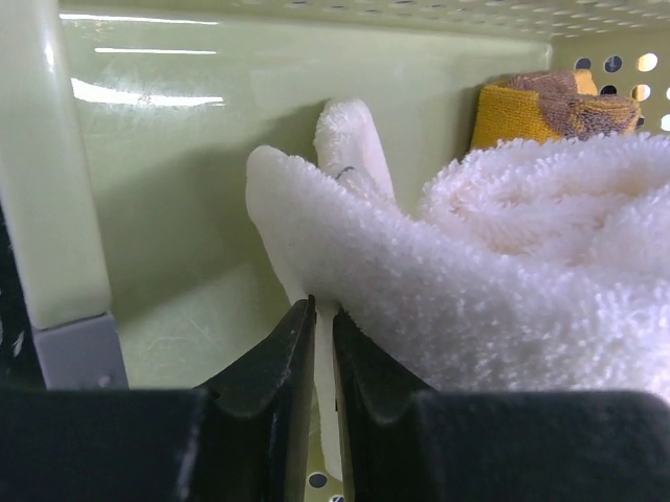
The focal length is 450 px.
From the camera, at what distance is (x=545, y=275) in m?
0.10

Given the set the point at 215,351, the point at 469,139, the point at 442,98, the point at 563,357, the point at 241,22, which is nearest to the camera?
the point at 563,357

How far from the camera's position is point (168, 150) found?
14.5 cm

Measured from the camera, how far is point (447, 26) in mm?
200

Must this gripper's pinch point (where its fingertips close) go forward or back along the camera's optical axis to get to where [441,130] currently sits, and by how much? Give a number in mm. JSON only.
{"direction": "forward", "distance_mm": 78}

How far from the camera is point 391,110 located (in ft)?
0.67

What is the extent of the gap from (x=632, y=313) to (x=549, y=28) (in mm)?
184

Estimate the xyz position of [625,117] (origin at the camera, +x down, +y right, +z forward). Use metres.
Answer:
(-0.061, 0.132, 0.206)

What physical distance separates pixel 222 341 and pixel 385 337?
8.4 cm

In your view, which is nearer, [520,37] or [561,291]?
[561,291]

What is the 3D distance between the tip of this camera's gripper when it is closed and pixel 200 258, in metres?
0.05

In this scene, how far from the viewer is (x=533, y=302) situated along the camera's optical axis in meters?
0.10

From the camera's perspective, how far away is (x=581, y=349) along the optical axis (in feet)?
0.33

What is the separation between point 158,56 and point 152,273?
69 mm

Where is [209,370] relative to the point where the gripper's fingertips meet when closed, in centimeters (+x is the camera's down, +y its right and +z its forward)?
(2.7, -4.5, 2.9)

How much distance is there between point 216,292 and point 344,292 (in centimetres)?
6.5

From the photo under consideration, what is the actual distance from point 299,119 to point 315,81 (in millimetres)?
16

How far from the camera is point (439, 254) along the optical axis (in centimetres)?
10.8

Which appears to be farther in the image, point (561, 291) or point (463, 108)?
point (463, 108)

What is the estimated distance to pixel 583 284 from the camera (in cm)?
10.3

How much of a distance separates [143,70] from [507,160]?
11.9 centimetres

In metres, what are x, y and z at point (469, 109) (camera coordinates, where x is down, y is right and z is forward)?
(-0.074, 0.070, 0.237)

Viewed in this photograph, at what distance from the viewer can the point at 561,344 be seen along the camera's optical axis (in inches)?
3.94

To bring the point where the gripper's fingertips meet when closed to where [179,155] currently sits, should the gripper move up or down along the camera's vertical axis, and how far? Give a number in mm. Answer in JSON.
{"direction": "up", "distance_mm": 52}

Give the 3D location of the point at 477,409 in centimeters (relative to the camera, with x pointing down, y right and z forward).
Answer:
(1.2, 1.0, 3.3)

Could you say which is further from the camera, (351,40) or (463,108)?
(463,108)

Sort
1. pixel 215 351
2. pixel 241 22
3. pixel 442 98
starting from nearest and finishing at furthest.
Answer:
pixel 241 22
pixel 215 351
pixel 442 98
